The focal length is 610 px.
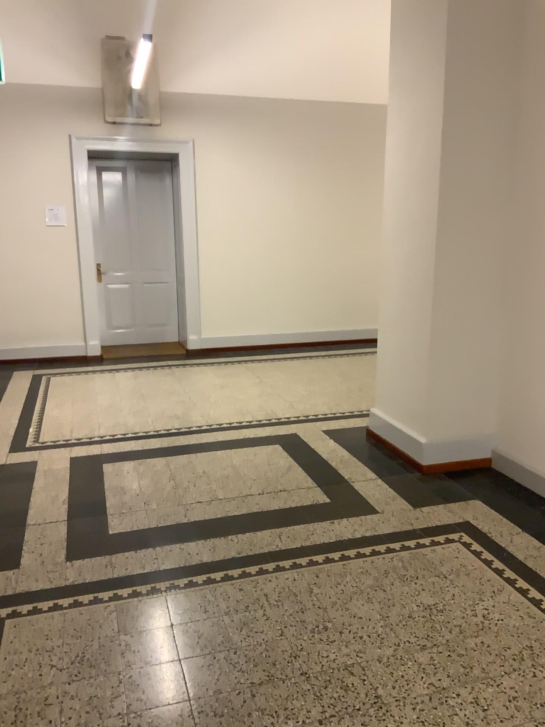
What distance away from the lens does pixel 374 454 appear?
4.05m

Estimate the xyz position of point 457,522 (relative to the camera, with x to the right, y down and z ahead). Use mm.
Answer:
(957, 861, 3125)

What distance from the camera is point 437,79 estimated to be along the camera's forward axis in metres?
3.48

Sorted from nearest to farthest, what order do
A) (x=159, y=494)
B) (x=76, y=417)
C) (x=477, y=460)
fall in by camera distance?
(x=159, y=494) < (x=477, y=460) < (x=76, y=417)

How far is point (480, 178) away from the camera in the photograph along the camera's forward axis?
137 inches

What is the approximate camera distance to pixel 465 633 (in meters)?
2.28

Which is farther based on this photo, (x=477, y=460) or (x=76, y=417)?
(x=76, y=417)

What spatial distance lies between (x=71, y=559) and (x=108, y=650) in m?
0.68

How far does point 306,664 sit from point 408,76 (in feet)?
10.4

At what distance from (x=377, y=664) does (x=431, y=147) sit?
108 inches

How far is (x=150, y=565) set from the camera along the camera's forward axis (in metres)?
2.73

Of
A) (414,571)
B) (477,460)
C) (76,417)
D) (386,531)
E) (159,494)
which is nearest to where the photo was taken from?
(414,571)

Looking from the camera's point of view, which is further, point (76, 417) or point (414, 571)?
point (76, 417)

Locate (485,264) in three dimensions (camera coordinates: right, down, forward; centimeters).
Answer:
(128, -55, 363)

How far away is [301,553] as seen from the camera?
283cm

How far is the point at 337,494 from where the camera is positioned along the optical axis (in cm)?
345

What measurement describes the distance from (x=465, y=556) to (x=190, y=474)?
5.54ft

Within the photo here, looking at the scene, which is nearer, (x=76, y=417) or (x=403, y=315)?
(x=403, y=315)

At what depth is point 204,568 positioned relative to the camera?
2713 millimetres

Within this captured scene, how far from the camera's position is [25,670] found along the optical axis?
2.10 m

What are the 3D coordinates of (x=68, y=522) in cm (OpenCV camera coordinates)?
(-104, 86, 311)

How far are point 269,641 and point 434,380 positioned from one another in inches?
77.6

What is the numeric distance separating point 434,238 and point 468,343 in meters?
0.67
